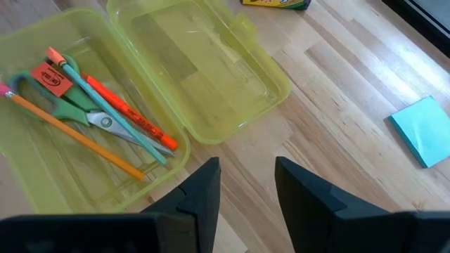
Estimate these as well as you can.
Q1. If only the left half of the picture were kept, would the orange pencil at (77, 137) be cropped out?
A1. no

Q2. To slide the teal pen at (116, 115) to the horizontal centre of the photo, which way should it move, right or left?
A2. right

